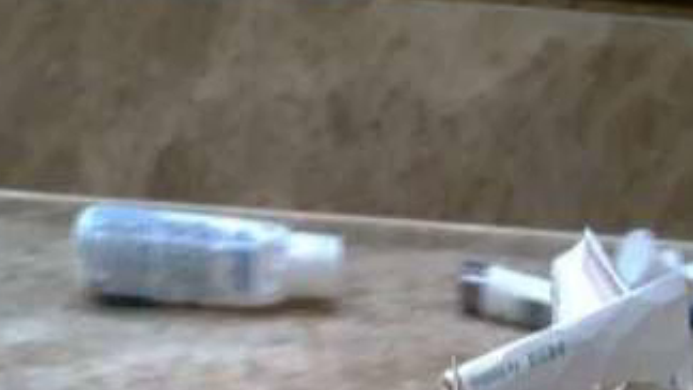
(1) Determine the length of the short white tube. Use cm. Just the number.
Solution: 13.6
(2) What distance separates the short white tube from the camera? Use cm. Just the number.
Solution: 36.1
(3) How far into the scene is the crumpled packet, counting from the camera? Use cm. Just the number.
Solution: 26.3
